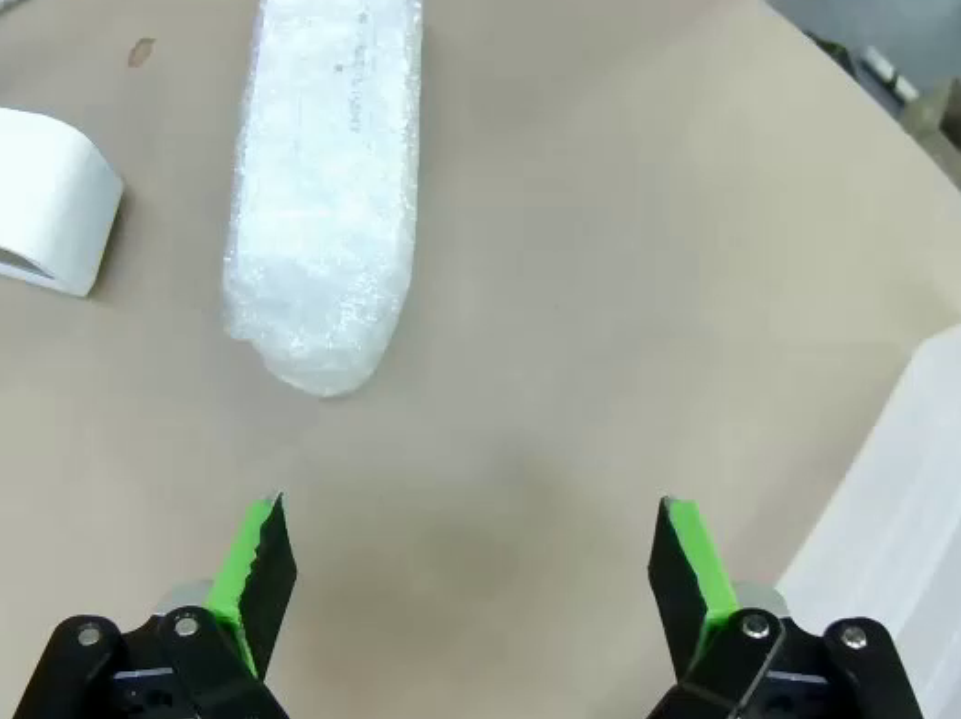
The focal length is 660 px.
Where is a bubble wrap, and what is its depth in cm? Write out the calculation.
Pixel: (328, 149)
Endpoints: (241, 137), (416, 154)
Size in pixels = √((416 − 241)² + (154 − 137)²) = 176 px
Real size ≈ 5.2 cm
Depth = focal length × real size / size in pixels = 660 × 5.2 / 176 = 19.5 cm
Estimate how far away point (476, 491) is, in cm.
24.7
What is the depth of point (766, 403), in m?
0.265
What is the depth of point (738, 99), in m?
0.291
